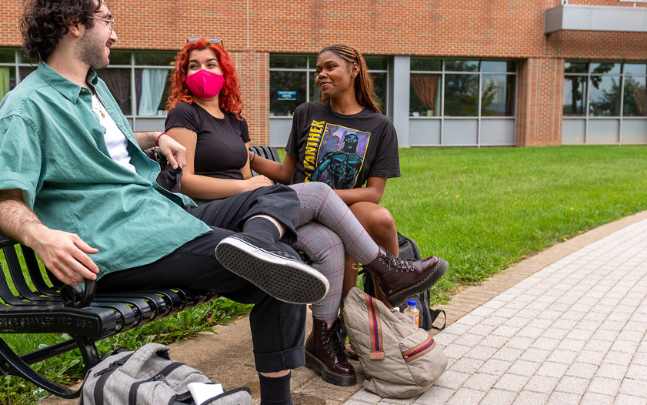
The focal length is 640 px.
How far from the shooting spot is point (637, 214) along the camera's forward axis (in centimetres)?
863

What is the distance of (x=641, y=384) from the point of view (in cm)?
315

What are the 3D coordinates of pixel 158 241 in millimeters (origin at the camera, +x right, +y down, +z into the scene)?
(-629, 147, 2435)

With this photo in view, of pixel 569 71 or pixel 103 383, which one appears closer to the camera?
pixel 103 383

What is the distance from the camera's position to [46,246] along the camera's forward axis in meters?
2.12

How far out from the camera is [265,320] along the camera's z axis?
2.45 metres

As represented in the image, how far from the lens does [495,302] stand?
15.1 feet

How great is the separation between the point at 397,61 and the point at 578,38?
6.10 metres

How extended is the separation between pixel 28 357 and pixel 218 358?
1190 mm

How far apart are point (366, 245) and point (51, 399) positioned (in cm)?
160

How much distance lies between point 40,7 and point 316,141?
5.82ft

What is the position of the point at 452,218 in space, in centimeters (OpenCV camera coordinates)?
(149, 18, 737)

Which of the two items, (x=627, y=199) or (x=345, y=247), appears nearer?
(x=345, y=247)

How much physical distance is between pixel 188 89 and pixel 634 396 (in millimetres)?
2803

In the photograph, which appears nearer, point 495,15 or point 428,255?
point 428,255

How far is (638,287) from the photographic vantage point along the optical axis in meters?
5.05

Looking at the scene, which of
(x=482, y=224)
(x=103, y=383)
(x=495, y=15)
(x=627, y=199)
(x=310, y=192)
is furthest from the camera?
(x=495, y=15)

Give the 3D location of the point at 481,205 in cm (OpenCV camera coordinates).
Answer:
(211, 4, 849)

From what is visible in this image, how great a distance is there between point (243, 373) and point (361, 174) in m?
1.31

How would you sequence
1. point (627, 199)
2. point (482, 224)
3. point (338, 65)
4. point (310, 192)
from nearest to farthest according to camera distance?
point (310, 192) → point (338, 65) → point (482, 224) → point (627, 199)

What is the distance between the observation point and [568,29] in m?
19.3

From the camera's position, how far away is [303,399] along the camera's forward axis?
2996 mm

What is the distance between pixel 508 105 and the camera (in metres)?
21.4
